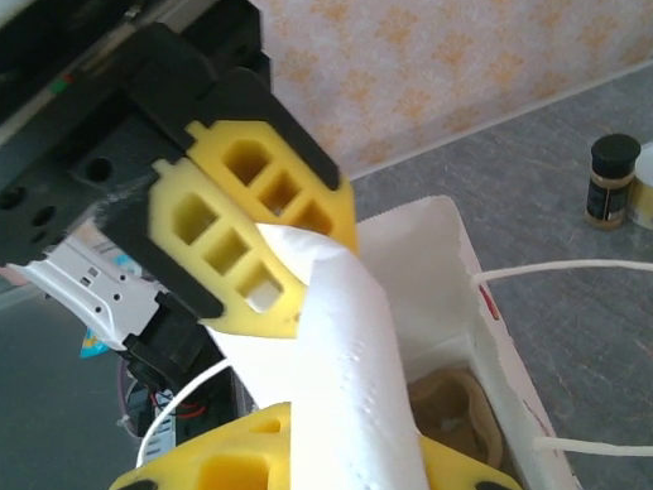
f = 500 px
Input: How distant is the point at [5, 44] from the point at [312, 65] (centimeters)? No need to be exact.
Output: ~63 centimeters
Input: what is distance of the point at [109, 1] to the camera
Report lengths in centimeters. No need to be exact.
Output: Close to 9 centimeters.
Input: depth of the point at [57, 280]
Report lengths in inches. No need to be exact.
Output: That's 16 inches.
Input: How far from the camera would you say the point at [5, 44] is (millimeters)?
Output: Maybe 68 millimeters.
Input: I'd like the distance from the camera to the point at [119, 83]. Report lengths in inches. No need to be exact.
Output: Depth: 4 inches.
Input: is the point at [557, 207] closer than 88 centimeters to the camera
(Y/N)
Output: Y.
